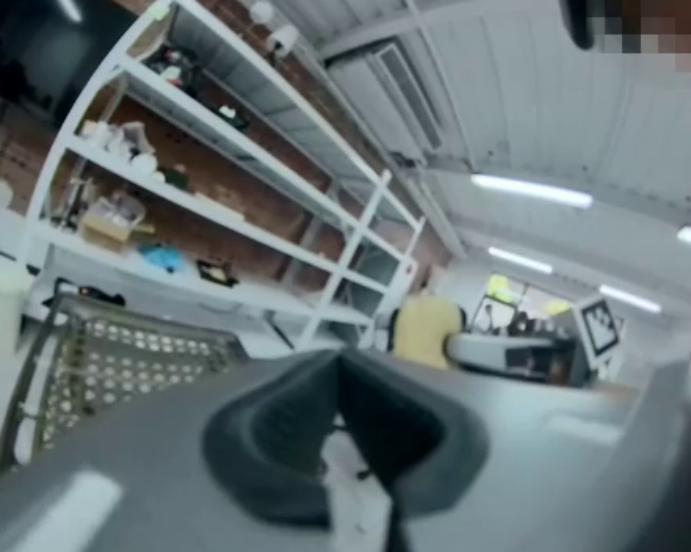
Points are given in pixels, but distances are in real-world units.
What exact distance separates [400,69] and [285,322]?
93.32 inches

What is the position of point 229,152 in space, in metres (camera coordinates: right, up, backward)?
(-0.766, 0.792, -1.301)

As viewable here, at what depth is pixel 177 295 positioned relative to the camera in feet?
4.983

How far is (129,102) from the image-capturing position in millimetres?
813

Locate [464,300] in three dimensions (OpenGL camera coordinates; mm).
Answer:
(2389, -539, -4560)

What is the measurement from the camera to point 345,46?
123.6 centimetres

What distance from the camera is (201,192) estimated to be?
1.381 meters

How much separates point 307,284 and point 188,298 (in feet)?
3.675

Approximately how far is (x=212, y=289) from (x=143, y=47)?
4.728 feet

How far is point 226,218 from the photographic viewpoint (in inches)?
42.55

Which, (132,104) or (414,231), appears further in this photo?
(414,231)

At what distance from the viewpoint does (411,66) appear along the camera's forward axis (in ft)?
4.440

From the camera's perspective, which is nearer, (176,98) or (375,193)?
(176,98)

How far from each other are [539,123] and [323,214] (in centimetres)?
193.3

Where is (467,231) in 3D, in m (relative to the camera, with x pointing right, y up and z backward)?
(2.011, 0.679, -3.596)

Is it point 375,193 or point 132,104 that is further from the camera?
point 375,193

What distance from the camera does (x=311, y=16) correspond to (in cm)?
113.9

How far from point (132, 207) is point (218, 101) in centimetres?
88.6

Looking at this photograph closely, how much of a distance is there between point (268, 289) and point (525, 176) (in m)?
2.469

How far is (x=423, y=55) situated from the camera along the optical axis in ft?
3.977

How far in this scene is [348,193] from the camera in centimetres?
225.4

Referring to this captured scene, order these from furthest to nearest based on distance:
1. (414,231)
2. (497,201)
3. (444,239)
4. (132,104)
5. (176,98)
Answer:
1. (444,239)
2. (497,201)
3. (414,231)
4. (132,104)
5. (176,98)

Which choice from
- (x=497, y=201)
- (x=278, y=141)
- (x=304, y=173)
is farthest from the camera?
(x=497, y=201)
